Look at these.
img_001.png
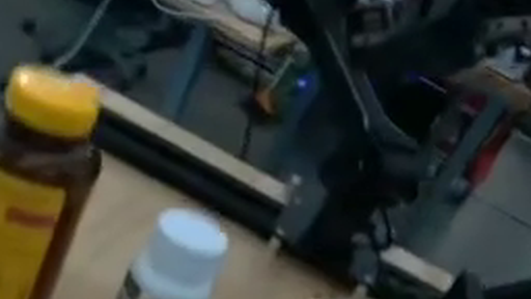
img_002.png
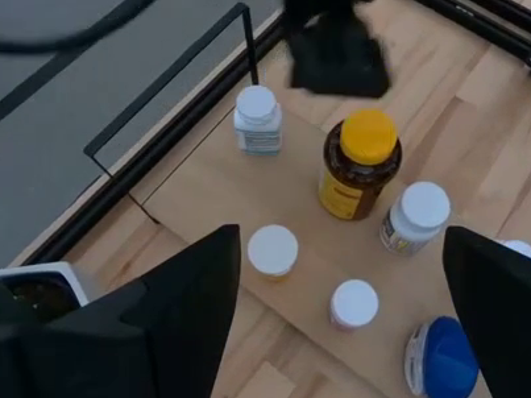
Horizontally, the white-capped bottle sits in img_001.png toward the left.
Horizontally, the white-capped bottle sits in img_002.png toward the right.
